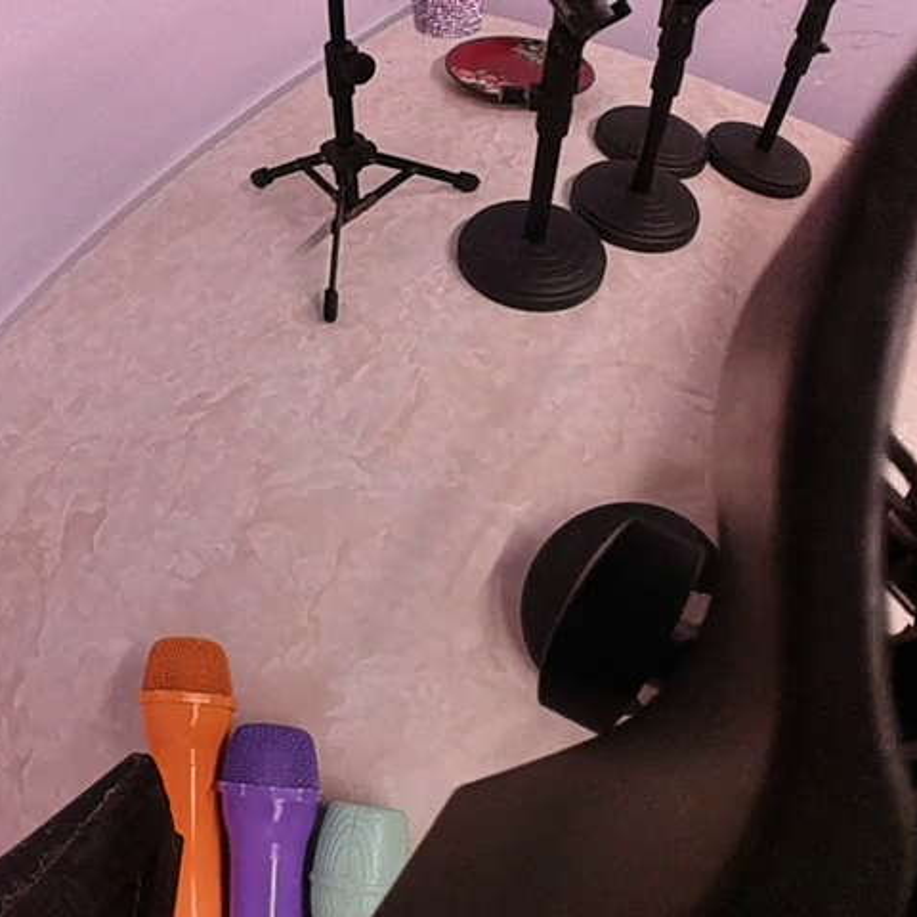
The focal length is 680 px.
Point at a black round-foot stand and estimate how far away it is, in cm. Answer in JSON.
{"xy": [549, 276], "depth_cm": 46.6}
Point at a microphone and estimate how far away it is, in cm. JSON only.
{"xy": [268, 784], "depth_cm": 26.4}
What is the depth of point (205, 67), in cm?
54.3
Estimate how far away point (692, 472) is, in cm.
40.3
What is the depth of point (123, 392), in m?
0.425
